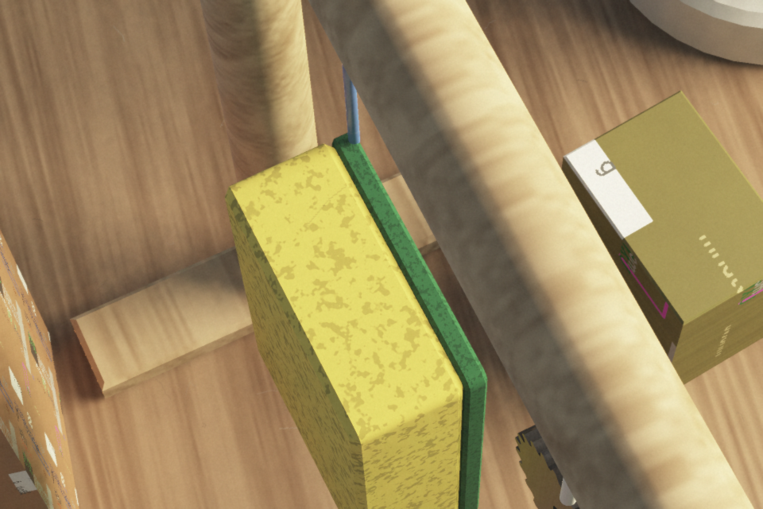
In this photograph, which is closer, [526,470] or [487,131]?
[487,131]

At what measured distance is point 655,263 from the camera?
0.686 metres

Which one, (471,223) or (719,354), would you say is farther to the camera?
(719,354)

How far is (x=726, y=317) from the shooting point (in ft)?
2.297

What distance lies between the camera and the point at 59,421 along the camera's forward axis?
2.394 ft

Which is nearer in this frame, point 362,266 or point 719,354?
point 362,266

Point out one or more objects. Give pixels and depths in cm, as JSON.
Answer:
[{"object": "sponge", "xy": [358, 334], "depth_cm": 50.1}]

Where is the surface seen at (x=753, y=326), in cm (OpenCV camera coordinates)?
(12.8, 2.5, 73.1)

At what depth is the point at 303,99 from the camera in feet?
2.051

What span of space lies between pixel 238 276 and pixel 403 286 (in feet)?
0.834

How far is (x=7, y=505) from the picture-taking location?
63.2 centimetres

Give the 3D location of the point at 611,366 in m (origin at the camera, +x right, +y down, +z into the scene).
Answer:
(0.040, 0.020, 0.372)

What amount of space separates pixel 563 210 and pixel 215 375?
0.381 m

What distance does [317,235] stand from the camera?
0.511 metres

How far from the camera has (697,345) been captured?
0.710 meters

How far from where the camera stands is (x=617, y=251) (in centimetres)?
70.2

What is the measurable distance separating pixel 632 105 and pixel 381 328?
0.312m
